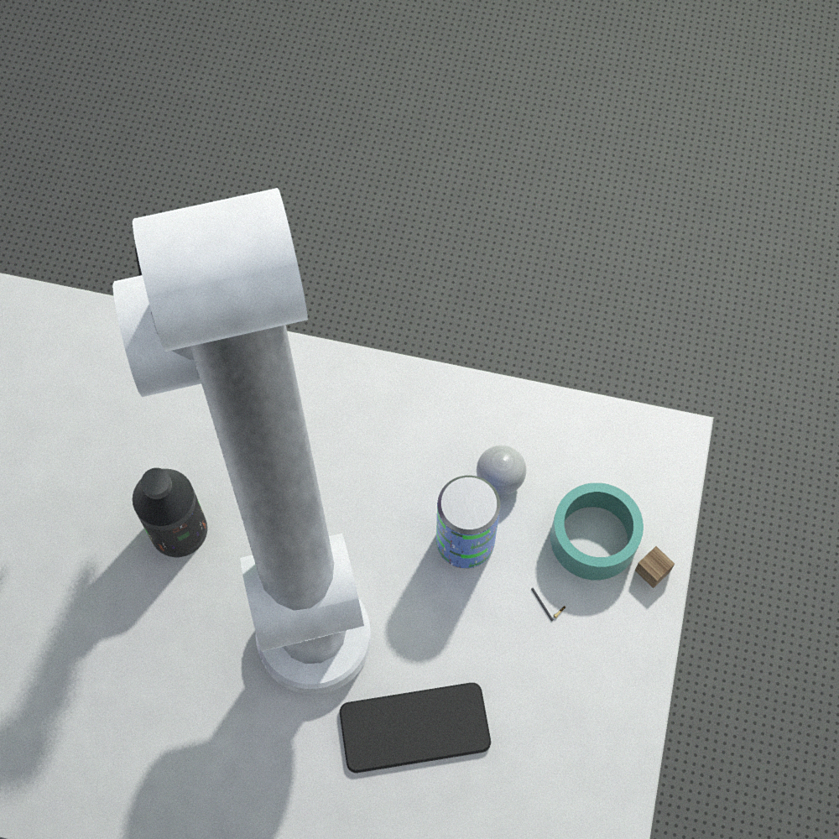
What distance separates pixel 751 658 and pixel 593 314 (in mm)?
711

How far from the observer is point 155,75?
2.845 meters

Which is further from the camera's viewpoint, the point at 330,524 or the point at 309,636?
the point at 330,524

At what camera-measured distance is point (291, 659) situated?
1.440m

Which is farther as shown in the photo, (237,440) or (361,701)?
(361,701)

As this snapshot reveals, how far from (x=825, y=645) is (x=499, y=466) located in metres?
1.094

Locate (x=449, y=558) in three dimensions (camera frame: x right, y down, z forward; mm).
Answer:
(33, 153, 1500)

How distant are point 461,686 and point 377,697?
9.0 cm

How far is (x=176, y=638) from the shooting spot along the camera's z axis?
4.873ft

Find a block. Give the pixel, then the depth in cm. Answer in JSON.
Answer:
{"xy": [654, 566], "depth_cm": 149.0}

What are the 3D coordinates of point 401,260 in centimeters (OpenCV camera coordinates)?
(-3.5, -31.1, 266.4)

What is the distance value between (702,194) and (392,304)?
66.9cm

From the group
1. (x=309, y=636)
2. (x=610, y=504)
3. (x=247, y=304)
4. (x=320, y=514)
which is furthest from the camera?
(x=610, y=504)

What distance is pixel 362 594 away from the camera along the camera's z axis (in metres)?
1.506

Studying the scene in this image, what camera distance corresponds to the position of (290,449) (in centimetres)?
108.1

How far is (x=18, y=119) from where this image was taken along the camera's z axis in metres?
2.800

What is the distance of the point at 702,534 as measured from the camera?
2433 millimetres

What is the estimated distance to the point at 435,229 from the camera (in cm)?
269.3
